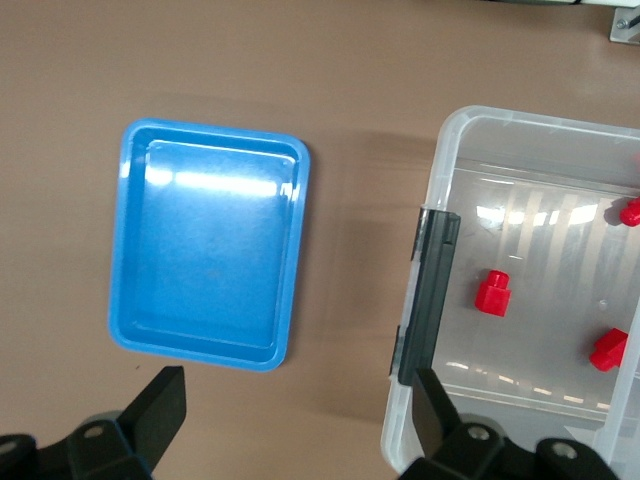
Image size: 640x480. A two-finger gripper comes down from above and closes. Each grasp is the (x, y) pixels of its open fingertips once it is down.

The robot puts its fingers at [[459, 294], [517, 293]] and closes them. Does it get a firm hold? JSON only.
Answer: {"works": true}

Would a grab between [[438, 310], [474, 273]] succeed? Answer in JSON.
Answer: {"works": false, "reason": "misses"}

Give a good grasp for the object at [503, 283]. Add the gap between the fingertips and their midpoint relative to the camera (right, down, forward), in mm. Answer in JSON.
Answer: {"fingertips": [[469, 278], [510, 307]], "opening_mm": 71, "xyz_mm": [231, 67, 536]}

